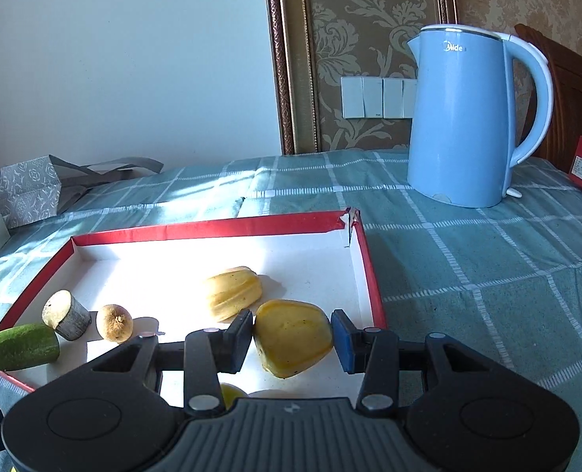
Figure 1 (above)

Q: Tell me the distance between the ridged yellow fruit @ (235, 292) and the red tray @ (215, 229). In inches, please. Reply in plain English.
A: ~3.6 in
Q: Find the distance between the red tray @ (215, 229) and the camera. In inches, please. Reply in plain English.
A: Looks like 10.7 in.
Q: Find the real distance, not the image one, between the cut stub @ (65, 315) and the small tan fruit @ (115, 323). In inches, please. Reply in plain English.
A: roughly 1.9 in
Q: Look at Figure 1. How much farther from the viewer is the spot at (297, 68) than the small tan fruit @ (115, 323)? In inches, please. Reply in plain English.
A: The spot at (297, 68) sits 13.5 in further back.
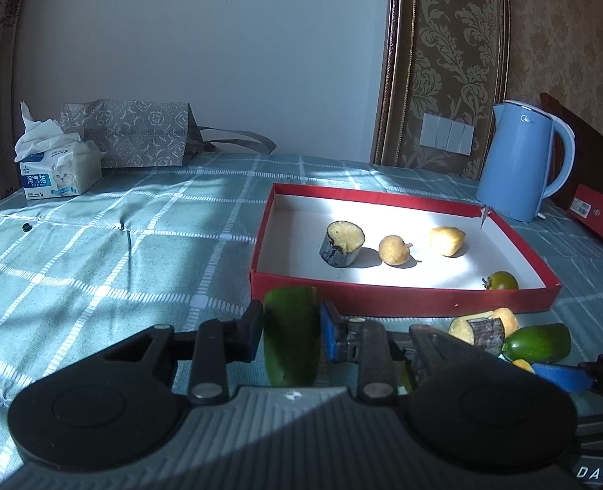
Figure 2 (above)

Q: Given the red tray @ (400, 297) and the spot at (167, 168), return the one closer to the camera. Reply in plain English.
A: That would be the red tray @ (400, 297).
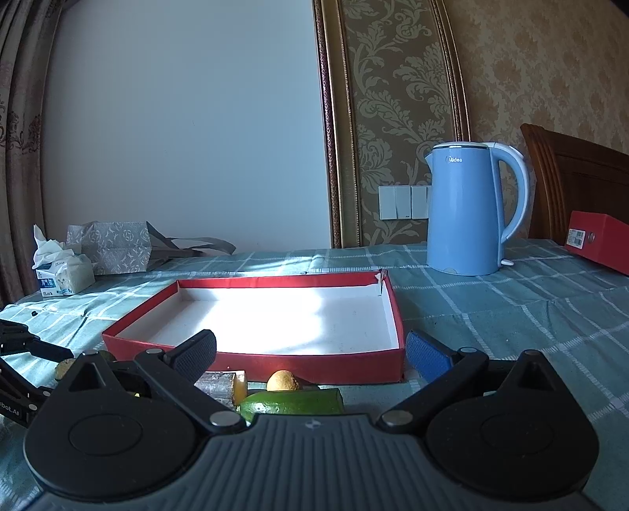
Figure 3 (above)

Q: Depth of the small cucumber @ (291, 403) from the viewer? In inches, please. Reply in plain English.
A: Its depth is about 7.0 in.
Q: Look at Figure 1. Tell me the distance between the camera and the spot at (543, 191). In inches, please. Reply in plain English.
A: 14.0 in or so.
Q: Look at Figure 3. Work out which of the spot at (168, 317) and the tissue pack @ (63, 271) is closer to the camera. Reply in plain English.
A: The closer one is the spot at (168, 317).
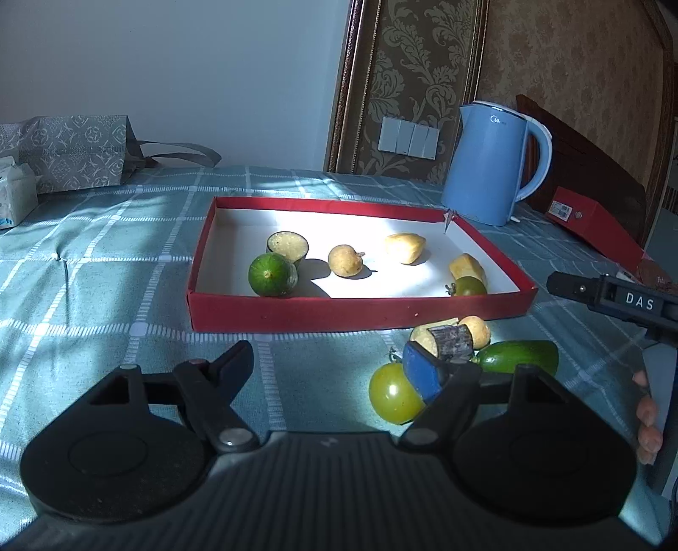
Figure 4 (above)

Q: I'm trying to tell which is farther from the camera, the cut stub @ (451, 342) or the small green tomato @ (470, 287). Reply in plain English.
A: Farther: the small green tomato
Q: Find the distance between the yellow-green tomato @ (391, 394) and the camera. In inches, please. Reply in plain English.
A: It's 6.1 in away.
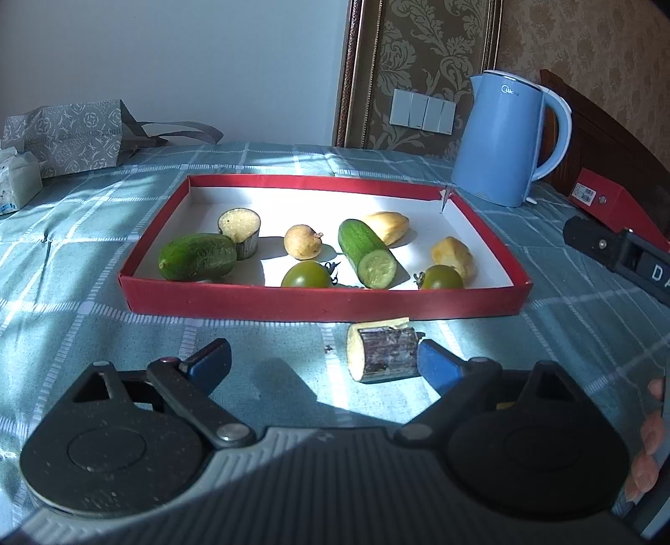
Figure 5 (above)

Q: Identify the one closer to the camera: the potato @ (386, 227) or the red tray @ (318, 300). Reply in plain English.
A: The red tray is closer.
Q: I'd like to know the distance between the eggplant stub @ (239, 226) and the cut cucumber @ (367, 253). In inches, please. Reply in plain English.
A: It comes to 4.0 in.
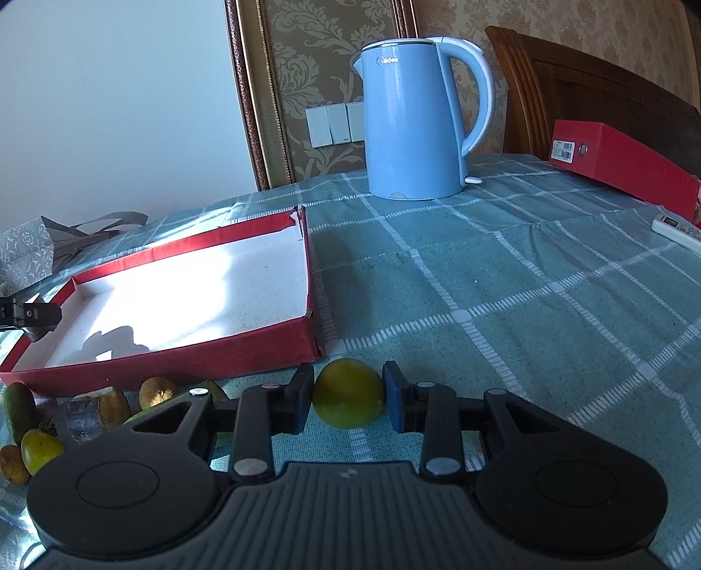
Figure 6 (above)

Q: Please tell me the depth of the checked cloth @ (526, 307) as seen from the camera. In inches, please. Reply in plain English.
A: About 8.3 in.
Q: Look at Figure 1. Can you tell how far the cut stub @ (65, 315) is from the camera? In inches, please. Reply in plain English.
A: Around 6.8 in.
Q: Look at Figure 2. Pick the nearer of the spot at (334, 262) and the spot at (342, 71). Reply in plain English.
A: Closer: the spot at (334, 262)
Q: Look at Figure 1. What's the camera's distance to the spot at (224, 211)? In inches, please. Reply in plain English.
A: It's about 14.5 in away.
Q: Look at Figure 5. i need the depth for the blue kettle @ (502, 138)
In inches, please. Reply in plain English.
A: Looks like 17.2 in.
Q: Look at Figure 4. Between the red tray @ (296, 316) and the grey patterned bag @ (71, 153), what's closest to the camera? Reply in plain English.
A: The red tray is in front.
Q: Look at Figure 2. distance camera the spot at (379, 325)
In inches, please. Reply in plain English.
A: Somewhere near 3.8 in.
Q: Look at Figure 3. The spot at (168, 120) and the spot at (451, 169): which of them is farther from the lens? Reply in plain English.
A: The spot at (168, 120) is deeper.
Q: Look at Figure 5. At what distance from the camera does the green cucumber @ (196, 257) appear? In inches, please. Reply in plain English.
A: Estimated at 7.1 in.
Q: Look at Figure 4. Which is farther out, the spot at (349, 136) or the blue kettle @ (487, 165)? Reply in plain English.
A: The spot at (349, 136) is further.
